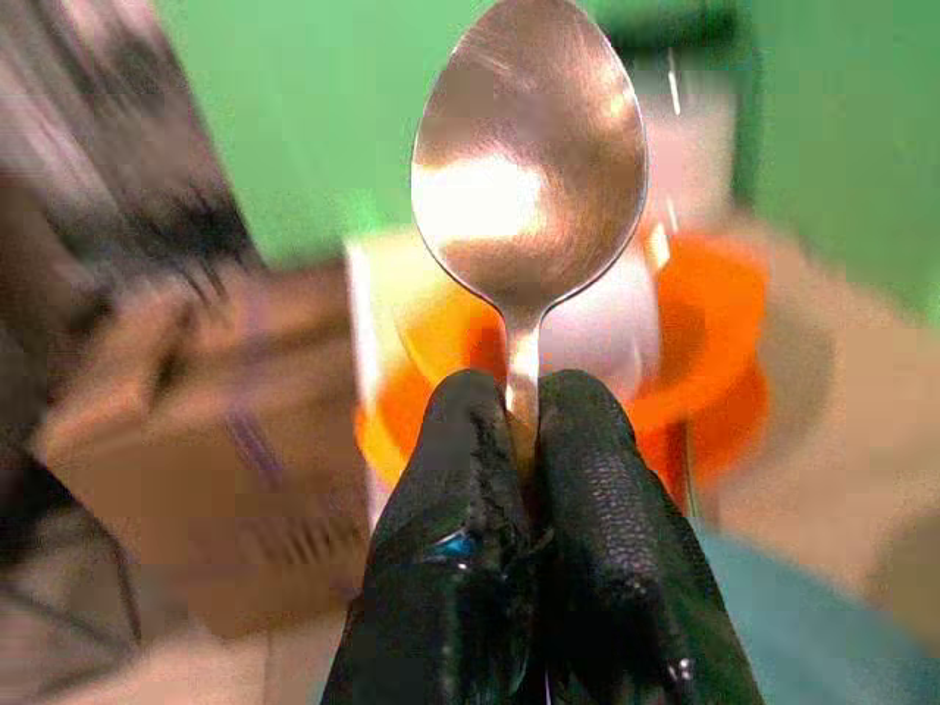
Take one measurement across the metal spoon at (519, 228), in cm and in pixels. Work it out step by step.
True size ≈ 4.0 cm
Edges: (412, 183), (606, 266)
Size in pixels = √((606 − 412)² + (266 − 183)²) = 211 px
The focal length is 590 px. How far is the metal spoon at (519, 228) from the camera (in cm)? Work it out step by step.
Depth = focal length × true size / size in pixels = 590 × 4.0 / 211 = 11.2 cm
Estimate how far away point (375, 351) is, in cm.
37.8
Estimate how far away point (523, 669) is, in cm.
6.1
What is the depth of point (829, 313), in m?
0.330
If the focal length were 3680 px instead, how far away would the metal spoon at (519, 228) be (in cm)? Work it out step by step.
Depth = focal length × true size / size in pixels = 3680 × 4.0 / 211 = 69.8 cm
